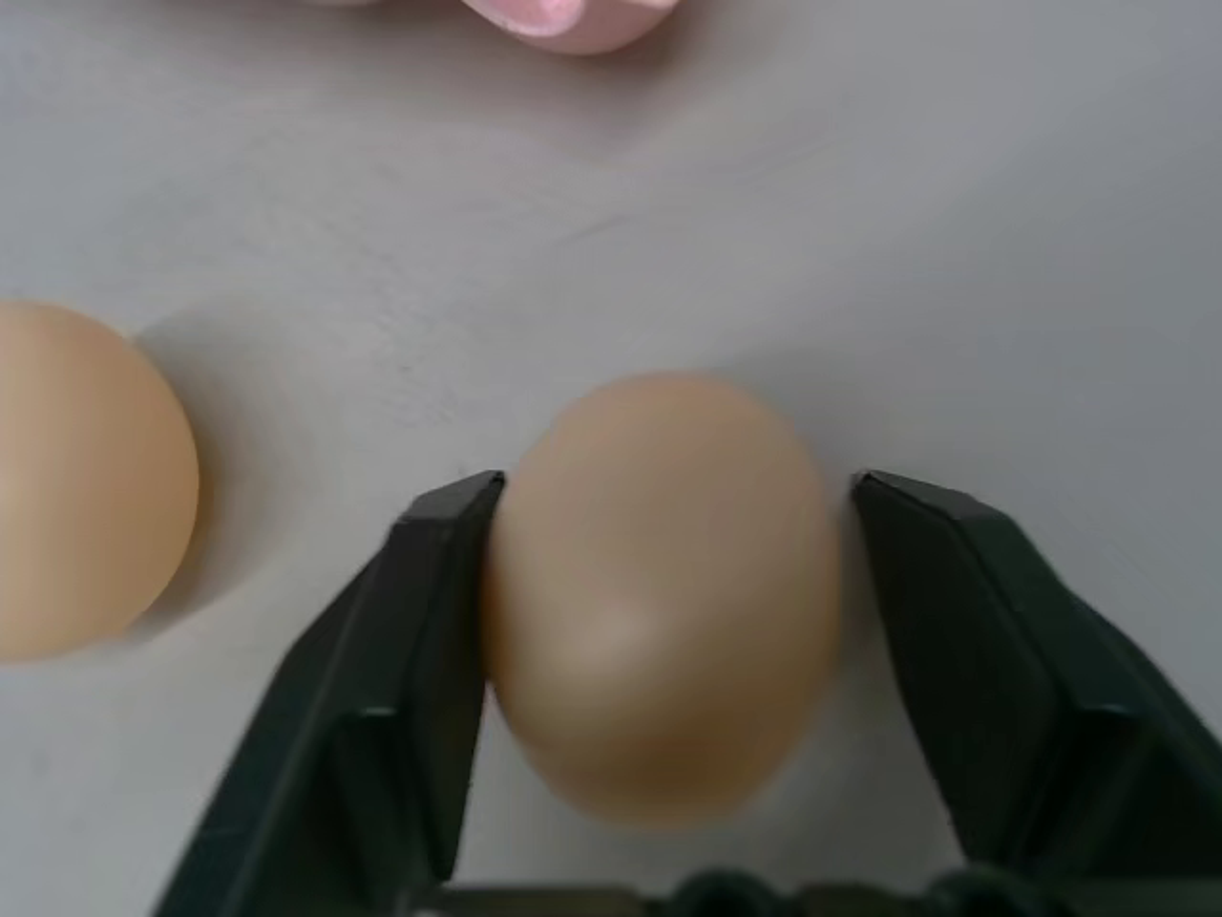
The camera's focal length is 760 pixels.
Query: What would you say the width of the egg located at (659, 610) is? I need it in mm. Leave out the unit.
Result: 38
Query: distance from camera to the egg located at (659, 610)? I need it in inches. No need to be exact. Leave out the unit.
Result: 3
